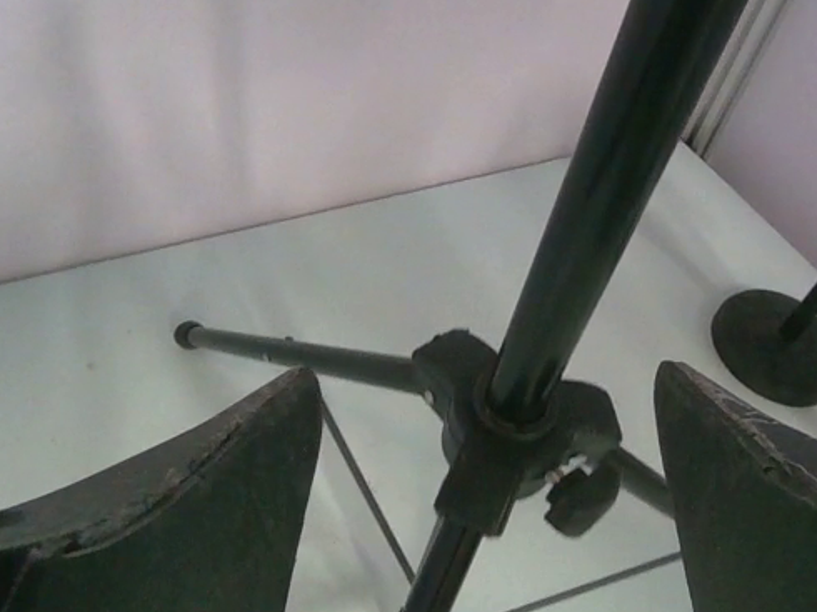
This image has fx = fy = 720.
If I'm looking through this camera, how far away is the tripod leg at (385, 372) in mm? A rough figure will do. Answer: Roughly 263 mm.
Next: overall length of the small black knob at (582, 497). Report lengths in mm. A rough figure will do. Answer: 26 mm.
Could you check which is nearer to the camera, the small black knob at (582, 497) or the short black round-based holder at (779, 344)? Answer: The small black knob, by the look of it.
